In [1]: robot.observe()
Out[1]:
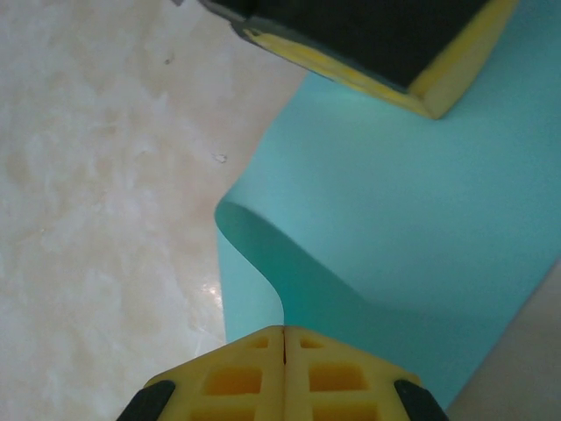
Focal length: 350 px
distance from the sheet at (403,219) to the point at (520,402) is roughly 5.9 cm
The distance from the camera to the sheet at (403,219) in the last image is 11.0 cm.
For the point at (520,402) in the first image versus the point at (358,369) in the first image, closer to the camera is the point at (358,369) in the first image.
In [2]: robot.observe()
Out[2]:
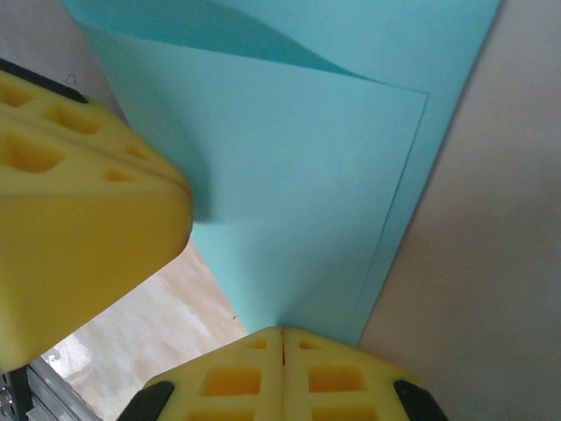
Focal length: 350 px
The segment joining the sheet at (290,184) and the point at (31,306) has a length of 5.0 cm.
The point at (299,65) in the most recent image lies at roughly 6.4 cm from the camera.
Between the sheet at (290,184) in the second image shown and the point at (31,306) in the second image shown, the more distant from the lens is the sheet at (290,184) in the second image shown.
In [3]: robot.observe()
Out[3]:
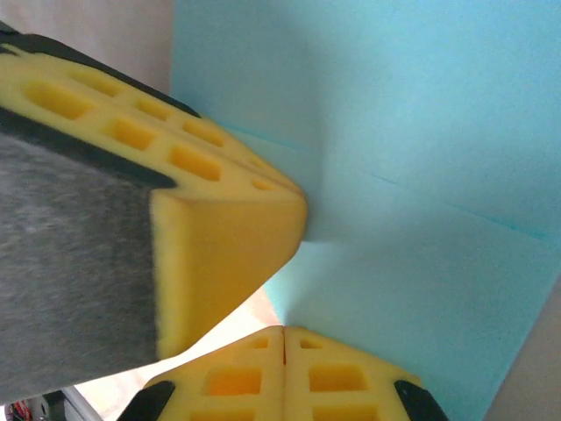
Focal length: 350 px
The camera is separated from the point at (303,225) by 8.2 cm.
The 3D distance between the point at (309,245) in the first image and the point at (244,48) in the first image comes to 8.7 cm.
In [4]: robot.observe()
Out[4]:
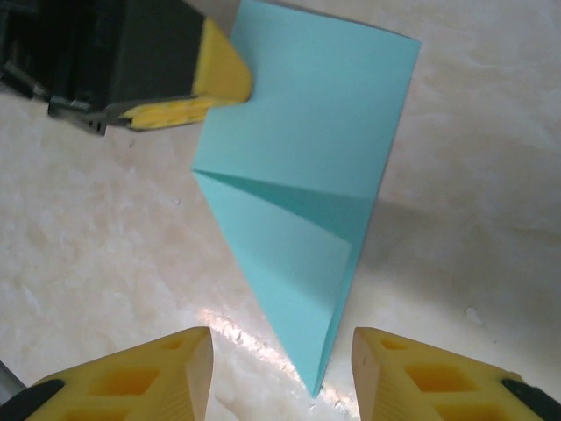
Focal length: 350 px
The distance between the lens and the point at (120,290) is 23.2 cm.
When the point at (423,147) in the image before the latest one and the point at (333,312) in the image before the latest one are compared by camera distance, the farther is the point at (333,312) in the image before the latest one.
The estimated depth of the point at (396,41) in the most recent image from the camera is 18.6 cm.
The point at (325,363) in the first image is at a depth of 7.1 cm.
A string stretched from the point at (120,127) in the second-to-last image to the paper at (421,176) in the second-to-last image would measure 5.7 cm.
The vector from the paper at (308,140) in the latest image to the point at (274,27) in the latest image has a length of 7.3 cm.
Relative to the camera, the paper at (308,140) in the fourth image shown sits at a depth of 18.9 cm.
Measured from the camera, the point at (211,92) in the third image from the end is 7.4 cm away.
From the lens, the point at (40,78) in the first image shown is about 19.3 cm away.
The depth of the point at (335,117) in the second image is 6.4 cm.
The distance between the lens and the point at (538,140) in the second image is 5.2 cm.
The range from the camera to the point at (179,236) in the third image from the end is 7.2 cm.
